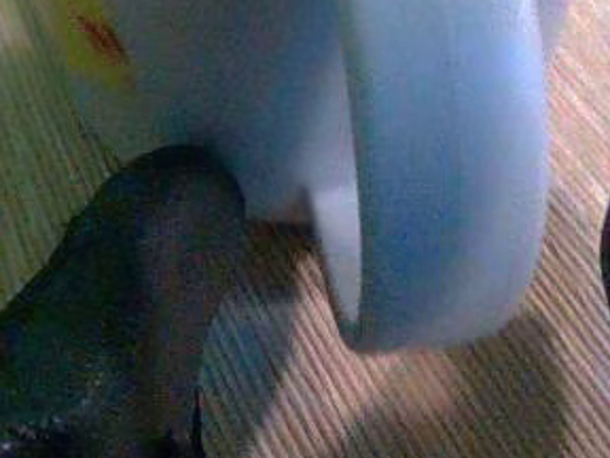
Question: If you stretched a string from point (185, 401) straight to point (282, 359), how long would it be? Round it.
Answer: 4 centimeters.

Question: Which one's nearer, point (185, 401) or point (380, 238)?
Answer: Point (380, 238).

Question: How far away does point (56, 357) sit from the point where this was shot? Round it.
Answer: 7 centimeters.

